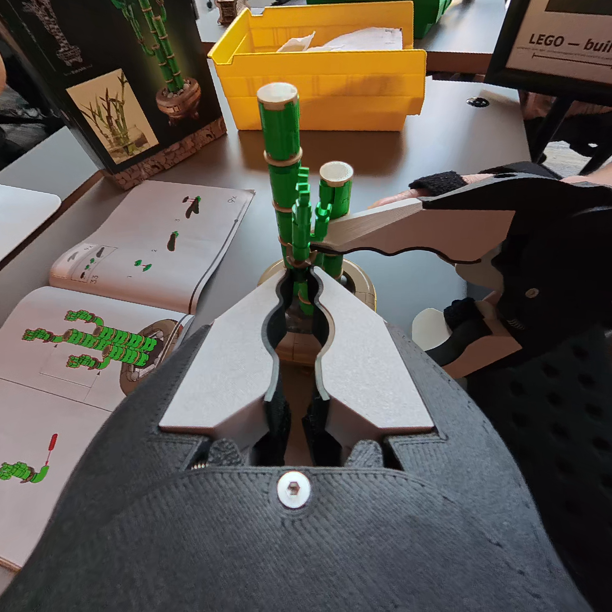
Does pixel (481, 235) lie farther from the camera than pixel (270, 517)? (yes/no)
yes

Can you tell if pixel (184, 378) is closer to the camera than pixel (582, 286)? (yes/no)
yes

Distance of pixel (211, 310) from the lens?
about 275 mm

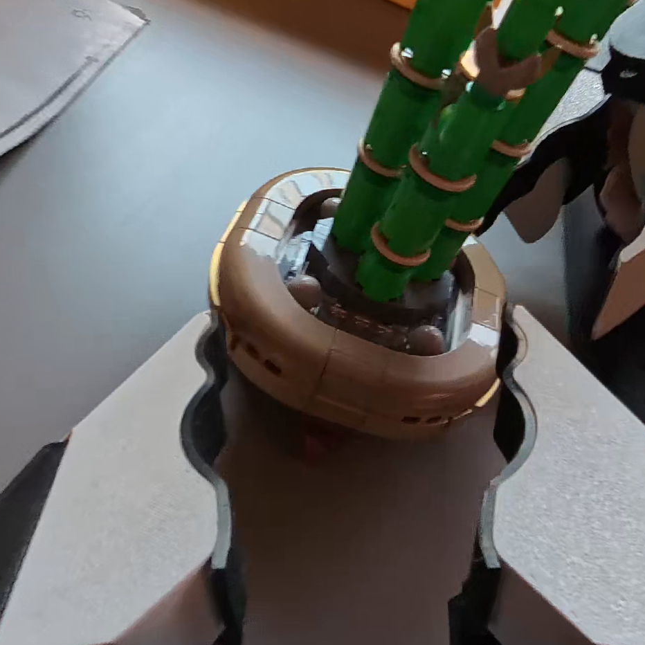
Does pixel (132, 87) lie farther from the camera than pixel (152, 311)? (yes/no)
yes

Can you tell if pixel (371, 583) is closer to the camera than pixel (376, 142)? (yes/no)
no

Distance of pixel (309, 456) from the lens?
about 189 mm

